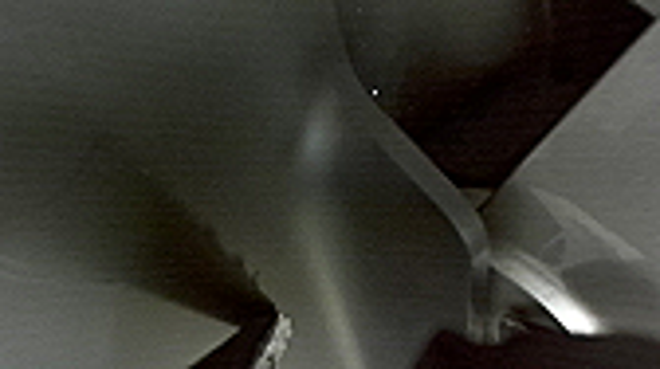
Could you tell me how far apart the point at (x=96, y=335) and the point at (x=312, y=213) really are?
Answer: roughly 7.0 centimetres
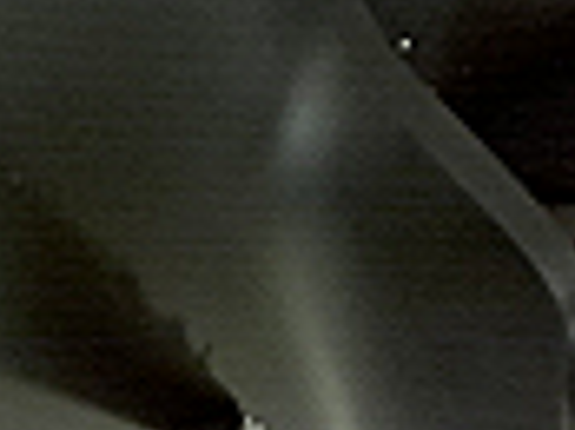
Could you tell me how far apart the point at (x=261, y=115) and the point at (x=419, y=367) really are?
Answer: roughly 6.4 centimetres
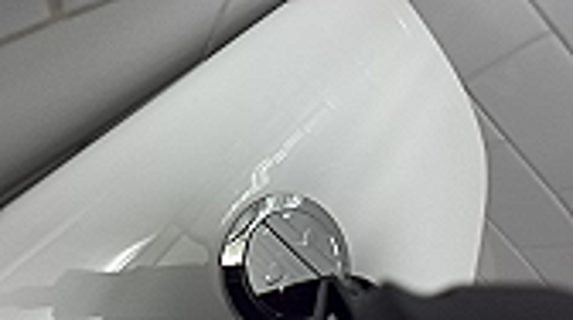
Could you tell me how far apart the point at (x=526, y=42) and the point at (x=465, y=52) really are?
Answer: roughly 5.0 centimetres
